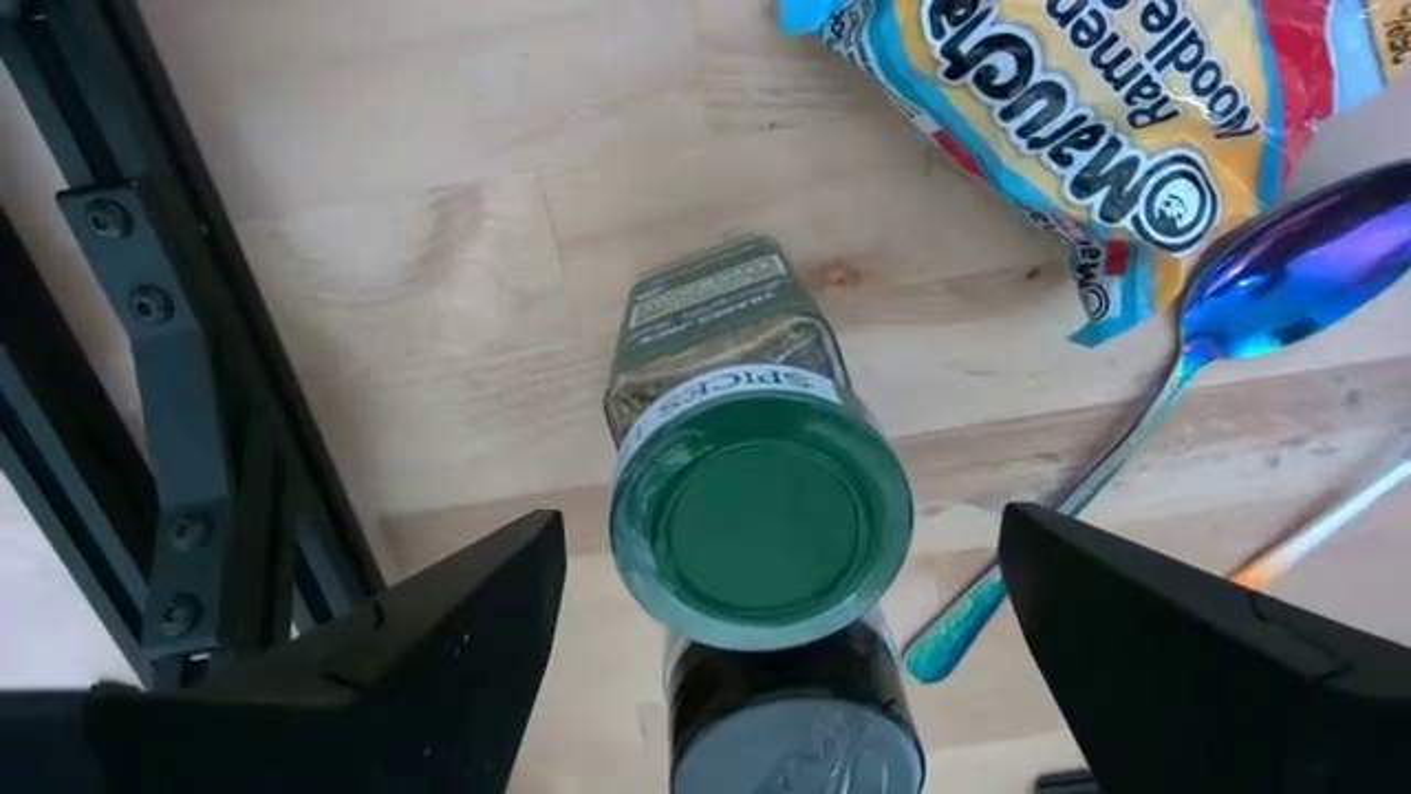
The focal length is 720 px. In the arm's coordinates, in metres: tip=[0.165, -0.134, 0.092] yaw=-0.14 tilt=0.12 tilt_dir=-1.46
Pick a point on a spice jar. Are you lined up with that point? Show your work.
Spice jar: at (761, 495)
Spot straight below the gripper: (777, 528)
Error right in the picture ~ -0.003 m
Error up in the picture ~ 0.008 m
Picture right, in the arm's axes = (cos(yaw), sin(yaw)) = (cos(-0.14), sin(-0.14)) = (0.990, -0.140)
Picture up, in the arm's axes = (-sin(yaw), cos(yaw)) = (0.140, 0.990)
Move = error right * picture right + error up * picture up = -0.003 * (0.990, -0.140) + 0.008 * (0.140, 0.990) = (-0.002, 0.008) m
Target = tip + move = (0.165, -0.134) + (-0.002, 0.008) = (0.163, -0.126) m
Distance to move = sqrt((-0.002)**2 + 0.008**2) = 0.008 m
Lined up (within 0.02 m)? 0.008 < 0.02, so yes
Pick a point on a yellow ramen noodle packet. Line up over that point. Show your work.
Yellow ramen noodle packet: at (1129, 109)
Spot straight below the gripper: (777, 528)
Error right in the picture ~ 0.074 m
Error up in the picture ~ 0.055 m
Picture right, in the arm's axes = (cos(yaw), sin(yaw)) = (cos(-0.14), sin(-0.14)) = (0.990, -0.140)
Picture up, in the arm's axes = (-sin(yaw), cos(yaw)) = (0.140, 0.990)
Move = error right * picture right + error up * picture up = 0.074 * (0.990, -0.140) + 0.055 * (0.140, 0.990) = (0.081, 0.044) m
Target = tip + move = (0.165, -0.134) + (0.081, 0.044) = (0.246, -0.090) m
Distance to move = sqrt(0.081**2 + 0.044**2) = 0.092 m
Already lined up (within 0.02 m)? 0.092 >= 0.02, so no
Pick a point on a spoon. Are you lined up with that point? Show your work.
Spoon: at (1315, 256)
Spot straight below the gripper: (777, 528)
Error right in the picture ~ 0.141 m
Error up in the picture ~ 0.020 m
Picture right, in the arm's axes = (cos(yaw), sin(yaw)) = (cos(-0.14), sin(-0.14)) = (0.990, -0.140)
Picture up, in the arm's axes = (-sin(yaw), cos(yaw)) = (0.140, 0.990)
Move = error right * picture right + error up * picture up = 0.141 * (0.990, -0.140) + 0.020 * (0.140, 0.990) = (0.142, 0.000) m
Target = tip + move = (0.165, -0.134) + (0.142, 0.000) = (0.307, -0.134) m
Distance to move = sqrt(0.142**2 + 0.000**2) = 0.142 m
Lined up (within 0.02 m)? 0.142 >= 0.02, so no
